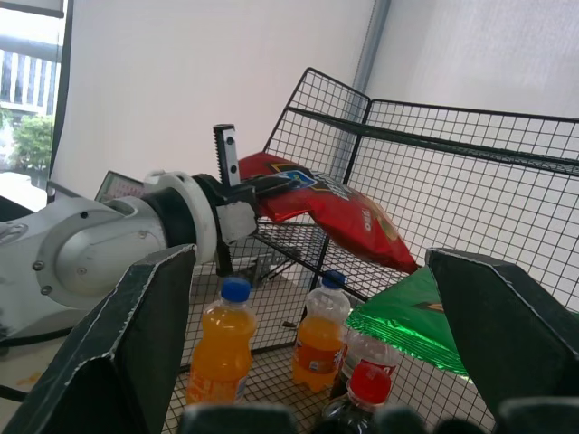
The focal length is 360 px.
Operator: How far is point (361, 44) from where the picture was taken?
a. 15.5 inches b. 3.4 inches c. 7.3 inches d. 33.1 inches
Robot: d
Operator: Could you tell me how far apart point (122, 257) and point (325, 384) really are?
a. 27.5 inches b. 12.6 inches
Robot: b
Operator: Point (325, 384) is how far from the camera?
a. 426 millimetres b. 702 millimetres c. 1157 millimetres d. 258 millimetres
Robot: a
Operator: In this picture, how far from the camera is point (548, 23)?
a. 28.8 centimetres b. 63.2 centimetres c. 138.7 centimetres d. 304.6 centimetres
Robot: b
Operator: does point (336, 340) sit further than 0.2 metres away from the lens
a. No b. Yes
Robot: b
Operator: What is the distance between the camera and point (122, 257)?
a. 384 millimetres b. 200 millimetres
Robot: b
